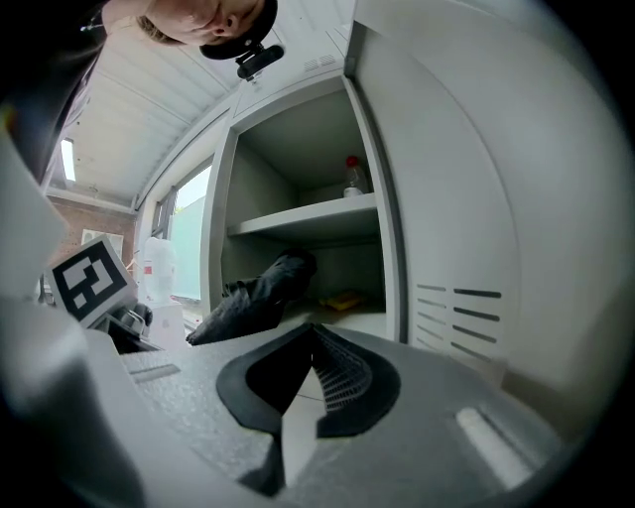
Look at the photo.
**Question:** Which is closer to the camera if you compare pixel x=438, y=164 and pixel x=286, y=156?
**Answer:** pixel x=438, y=164

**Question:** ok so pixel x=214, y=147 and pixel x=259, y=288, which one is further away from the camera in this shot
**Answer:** pixel x=214, y=147

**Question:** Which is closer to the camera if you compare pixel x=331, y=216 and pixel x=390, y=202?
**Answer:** pixel x=390, y=202

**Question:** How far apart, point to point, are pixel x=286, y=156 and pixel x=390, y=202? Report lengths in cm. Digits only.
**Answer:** 37.9

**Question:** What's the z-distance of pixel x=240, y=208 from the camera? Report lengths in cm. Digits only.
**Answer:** 30.8

